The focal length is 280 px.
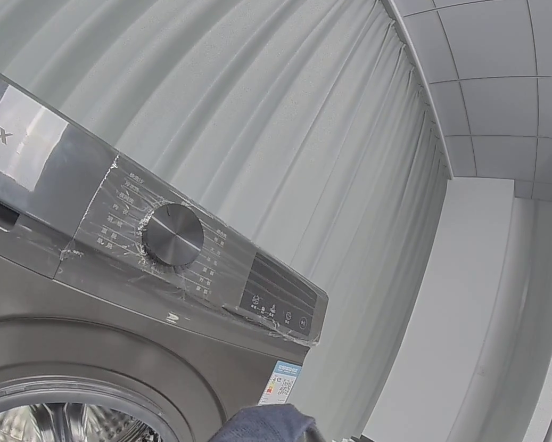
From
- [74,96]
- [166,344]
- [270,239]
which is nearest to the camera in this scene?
[166,344]

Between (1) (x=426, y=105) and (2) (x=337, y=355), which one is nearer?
(2) (x=337, y=355)

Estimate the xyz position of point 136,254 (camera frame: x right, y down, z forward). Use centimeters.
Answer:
(-12.6, 2.7, 23.1)

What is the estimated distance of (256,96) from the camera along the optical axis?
3.366ft

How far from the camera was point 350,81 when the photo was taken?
56.38 inches

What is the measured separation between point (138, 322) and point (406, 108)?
2259 millimetres

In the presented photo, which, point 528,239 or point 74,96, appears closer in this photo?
point 74,96

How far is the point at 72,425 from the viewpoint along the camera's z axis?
382 mm

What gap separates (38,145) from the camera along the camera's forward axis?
7.13 inches

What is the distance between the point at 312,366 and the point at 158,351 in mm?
1311

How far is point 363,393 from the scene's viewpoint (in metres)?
1.806

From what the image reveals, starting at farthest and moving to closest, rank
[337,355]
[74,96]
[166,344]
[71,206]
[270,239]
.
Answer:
[337,355] > [270,239] > [74,96] > [166,344] > [71,206]

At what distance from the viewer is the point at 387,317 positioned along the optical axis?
1917mm

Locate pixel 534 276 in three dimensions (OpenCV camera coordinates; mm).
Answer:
(2416, 398, 1949)

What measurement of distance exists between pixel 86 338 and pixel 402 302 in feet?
7.654

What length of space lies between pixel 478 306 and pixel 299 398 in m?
1.831

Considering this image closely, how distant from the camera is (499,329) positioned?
6.186ft

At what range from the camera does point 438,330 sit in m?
2.073

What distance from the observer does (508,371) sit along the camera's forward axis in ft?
5.453

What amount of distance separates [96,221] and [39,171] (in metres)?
0.062

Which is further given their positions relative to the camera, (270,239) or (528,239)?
(528,239)

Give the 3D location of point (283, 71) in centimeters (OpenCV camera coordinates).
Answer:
(3.1, -62.9, 111.4)

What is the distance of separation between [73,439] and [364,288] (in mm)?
1613
